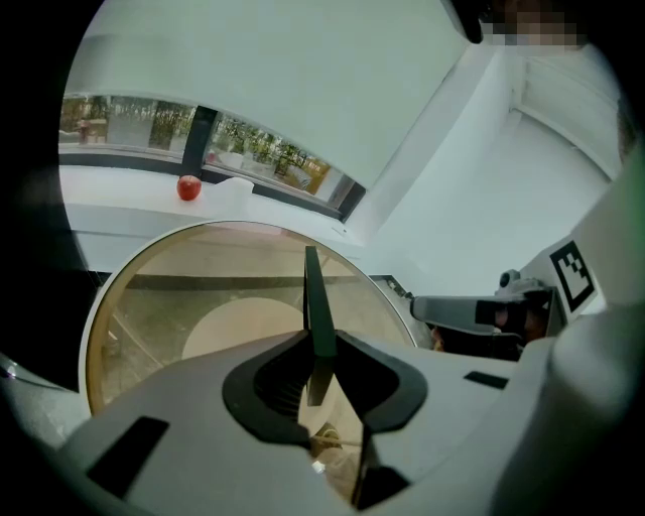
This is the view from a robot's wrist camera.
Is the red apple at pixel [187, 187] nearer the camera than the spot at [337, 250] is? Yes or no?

Yes

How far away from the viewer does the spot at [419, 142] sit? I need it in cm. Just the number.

65.0

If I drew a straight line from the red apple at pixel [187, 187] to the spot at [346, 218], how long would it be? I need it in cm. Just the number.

88.9

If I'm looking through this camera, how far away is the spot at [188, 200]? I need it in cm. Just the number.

37.2

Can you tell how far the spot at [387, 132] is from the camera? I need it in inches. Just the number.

24.6

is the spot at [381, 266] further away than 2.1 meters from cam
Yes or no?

No

